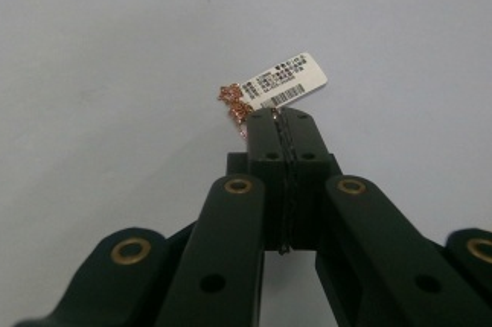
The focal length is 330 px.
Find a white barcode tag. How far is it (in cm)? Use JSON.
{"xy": [296, 78], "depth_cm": 12.2}
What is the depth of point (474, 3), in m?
0.142
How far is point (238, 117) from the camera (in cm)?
11.6
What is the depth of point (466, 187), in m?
0.115
